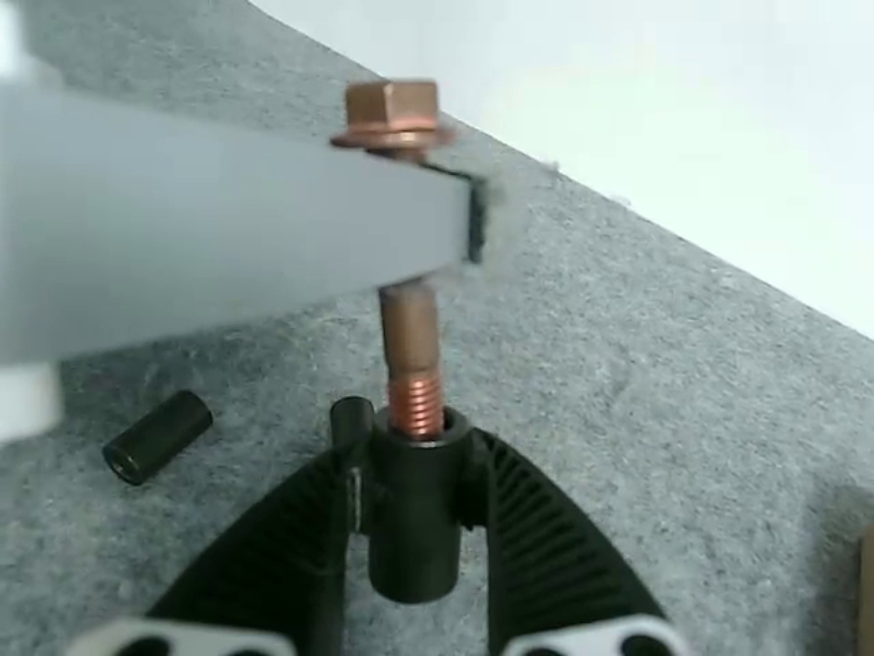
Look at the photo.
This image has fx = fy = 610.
Can I get the width of the spare black sleeve at column 157, row 439? Reply in plain English.
1.7 cm
Say how far the short black cylindrical sleeve at column 410, row 513 is from the spare black sleeve at column 157, row 439. Reply in plain English.
My estimate is 14.5 cm.
Between the spare black sleeve at column 157, row 439 and the short black cylindrical sleeve at column 410, row 513, which is nearer the lens? Reply in plain English.
Should be the short black cylindrical sleeve.
